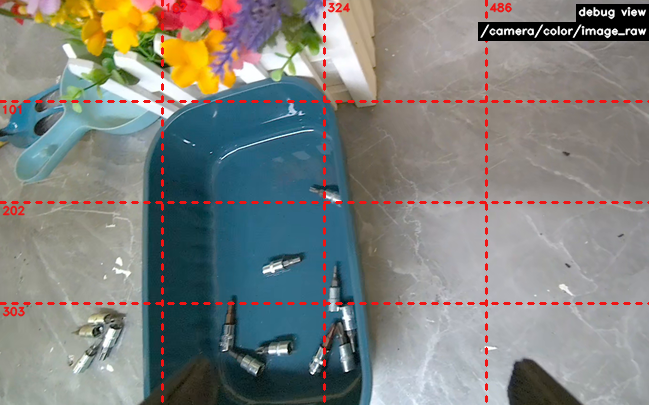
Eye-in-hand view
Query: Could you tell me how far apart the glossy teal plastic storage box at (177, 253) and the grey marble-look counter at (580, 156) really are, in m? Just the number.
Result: 0.334
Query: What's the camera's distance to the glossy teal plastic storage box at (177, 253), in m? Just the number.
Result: 0.286
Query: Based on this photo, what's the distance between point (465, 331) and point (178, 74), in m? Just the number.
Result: 0.245
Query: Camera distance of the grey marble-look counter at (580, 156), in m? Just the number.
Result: 0.225
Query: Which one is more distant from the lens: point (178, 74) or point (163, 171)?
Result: point (163, 171)
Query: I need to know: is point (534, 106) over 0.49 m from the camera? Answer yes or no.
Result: no
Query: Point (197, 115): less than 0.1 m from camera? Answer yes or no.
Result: no
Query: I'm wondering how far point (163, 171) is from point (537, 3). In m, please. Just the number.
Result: 0.348
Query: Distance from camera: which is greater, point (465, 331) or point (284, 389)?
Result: point (284, 389)
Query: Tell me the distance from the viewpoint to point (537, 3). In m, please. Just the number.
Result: 0.253
